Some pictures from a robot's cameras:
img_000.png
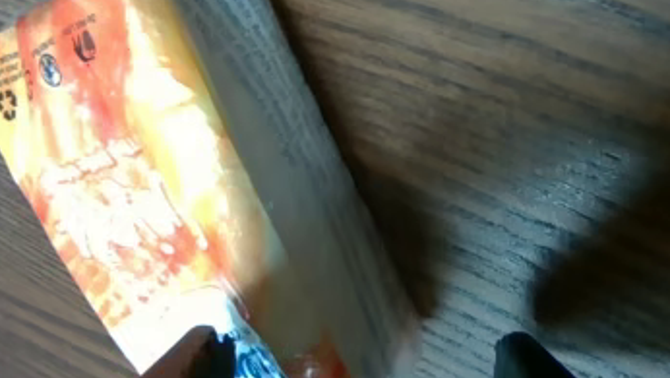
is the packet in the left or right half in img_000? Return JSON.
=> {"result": "left"}
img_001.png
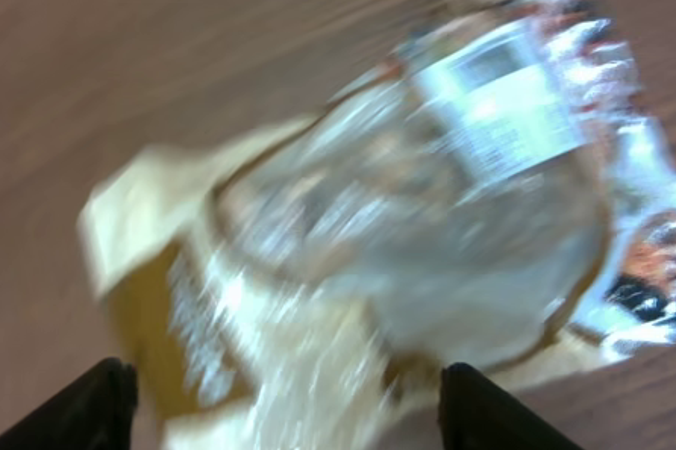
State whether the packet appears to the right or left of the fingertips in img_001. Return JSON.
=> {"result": "right"}
